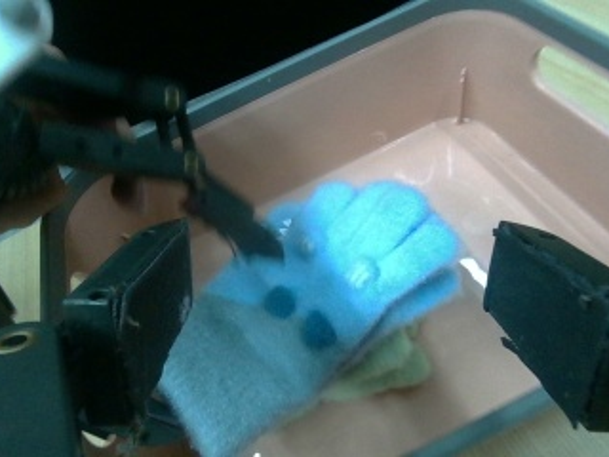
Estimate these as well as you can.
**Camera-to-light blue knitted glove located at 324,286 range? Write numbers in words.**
sixteen centimetres

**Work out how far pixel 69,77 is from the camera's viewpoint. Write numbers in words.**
twelve centimetres

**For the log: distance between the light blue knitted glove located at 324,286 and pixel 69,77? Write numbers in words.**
eleven centimetres

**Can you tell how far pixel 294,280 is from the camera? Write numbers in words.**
seventeen centimetres

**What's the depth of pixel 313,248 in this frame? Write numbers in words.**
seventeen centimetres

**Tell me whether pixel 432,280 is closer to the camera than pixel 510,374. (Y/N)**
Y

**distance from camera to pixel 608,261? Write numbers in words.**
twenty-one centimetres

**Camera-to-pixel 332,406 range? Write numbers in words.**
twenty centimetres

